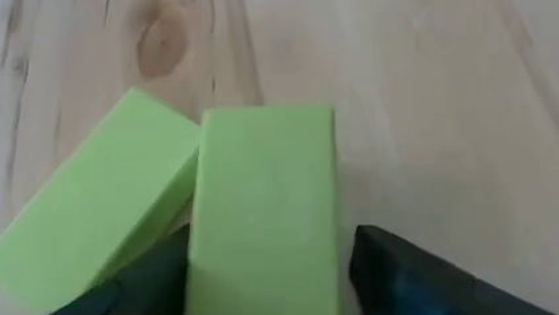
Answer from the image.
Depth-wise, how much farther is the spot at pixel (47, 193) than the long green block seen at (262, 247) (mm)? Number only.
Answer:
25
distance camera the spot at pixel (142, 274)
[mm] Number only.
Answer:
73
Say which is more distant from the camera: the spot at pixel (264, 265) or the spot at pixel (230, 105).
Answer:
spot at pixel (230, 105)
